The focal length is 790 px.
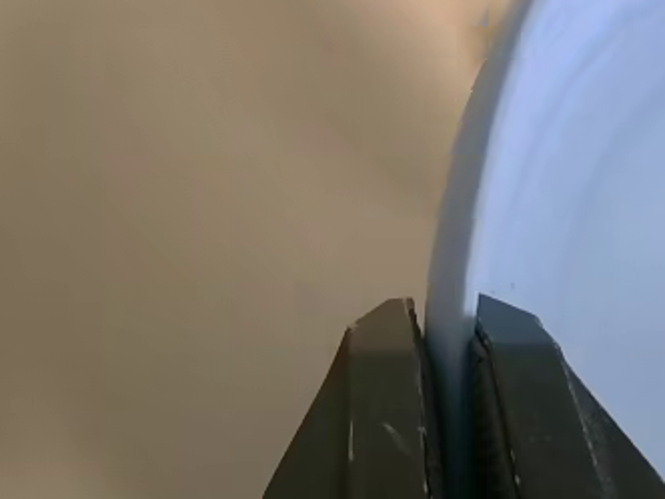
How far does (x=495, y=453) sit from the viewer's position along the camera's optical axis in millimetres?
69

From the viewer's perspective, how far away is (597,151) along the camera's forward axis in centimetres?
12.5

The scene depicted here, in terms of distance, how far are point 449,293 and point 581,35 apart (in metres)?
0.061

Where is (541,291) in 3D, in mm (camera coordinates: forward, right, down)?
(115, 31, 6)

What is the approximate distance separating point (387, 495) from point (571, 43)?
0.272 ft

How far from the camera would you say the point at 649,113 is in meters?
0.133

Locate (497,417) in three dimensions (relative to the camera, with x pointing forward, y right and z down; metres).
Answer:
(0.071, 0.015, 0.015)

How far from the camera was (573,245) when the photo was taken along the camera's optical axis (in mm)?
121

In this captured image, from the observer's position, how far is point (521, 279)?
0.367 feet

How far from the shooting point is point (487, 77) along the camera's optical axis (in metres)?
0.089

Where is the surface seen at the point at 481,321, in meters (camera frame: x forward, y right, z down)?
(0.081, 0.015, 0.007)

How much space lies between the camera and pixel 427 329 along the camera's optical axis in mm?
84

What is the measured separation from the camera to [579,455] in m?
0.067

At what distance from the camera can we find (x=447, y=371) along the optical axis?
81 millimetres

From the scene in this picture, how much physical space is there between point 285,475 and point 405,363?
0.016m
